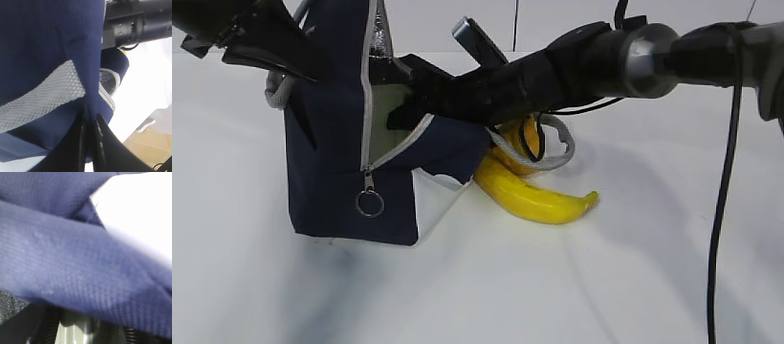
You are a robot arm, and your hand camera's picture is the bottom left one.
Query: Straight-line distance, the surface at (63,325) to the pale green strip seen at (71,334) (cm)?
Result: about 0.6 centimeters
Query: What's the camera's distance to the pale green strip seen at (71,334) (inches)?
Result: about 4.2 inches
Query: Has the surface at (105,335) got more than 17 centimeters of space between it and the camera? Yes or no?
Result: no
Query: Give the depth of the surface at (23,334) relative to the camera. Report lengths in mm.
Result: about 63 millimeters
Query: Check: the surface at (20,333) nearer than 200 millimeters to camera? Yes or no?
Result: yes
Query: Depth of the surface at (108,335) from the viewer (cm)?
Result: about 10.3 centimeters
